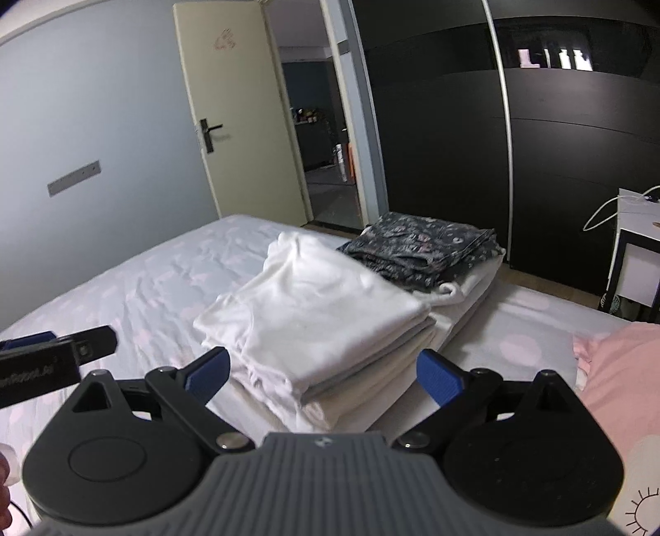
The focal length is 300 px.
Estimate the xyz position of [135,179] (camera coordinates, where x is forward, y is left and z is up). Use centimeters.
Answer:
(175.3, 130.3, 66.2)

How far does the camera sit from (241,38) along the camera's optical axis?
177.7 centimetres

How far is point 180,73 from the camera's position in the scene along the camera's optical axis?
1.64 meters

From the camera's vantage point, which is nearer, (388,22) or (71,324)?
(71,324)

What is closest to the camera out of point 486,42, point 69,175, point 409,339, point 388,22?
point 409,339

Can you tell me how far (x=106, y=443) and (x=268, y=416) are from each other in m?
0.38

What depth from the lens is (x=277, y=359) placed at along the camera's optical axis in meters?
0.31

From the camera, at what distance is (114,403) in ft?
0.20

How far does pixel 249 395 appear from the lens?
0.43m

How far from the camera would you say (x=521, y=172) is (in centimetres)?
117.5

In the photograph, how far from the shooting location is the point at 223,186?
2.07 meters

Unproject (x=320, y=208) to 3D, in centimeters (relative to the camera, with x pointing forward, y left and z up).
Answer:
(306.9, 4.6, 68.0)

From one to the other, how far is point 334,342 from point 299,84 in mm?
5184

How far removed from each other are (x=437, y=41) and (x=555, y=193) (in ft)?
3.10

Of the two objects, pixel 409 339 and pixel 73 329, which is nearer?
pixel 409 339

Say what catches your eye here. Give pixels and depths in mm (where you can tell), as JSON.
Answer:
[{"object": "black wardrobe", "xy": [557, 144], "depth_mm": 963}, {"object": "white side table", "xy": [637, 259]}, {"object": "open door", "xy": [243, 136], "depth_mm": 2049}, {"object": "pink garment", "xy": [618, 379]}]

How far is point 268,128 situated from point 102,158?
1.27 meters

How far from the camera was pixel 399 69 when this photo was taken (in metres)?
1.40
